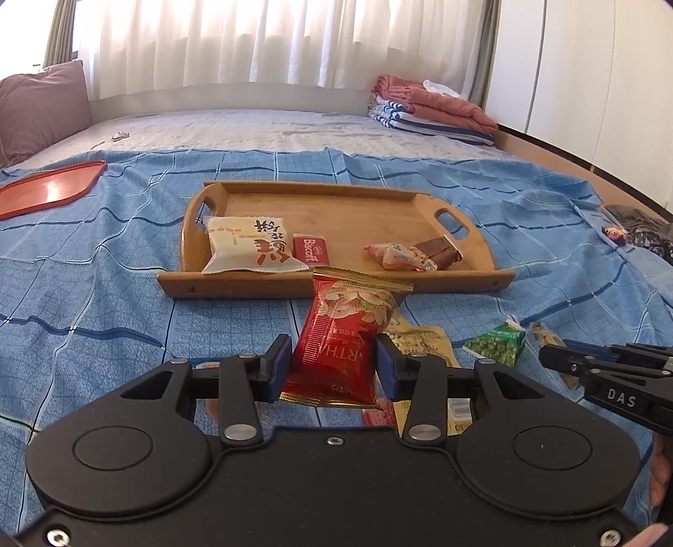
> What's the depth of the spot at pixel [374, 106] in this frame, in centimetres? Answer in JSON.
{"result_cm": 153.0}
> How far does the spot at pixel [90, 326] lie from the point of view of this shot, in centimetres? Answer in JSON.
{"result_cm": 20.5}
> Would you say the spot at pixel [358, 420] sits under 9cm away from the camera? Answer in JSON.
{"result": false}
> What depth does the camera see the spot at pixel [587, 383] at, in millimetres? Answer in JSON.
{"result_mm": 135}
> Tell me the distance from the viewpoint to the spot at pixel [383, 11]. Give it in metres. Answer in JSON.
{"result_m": 1.253}
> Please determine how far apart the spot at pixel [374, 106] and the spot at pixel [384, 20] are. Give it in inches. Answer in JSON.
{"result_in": 20.4}
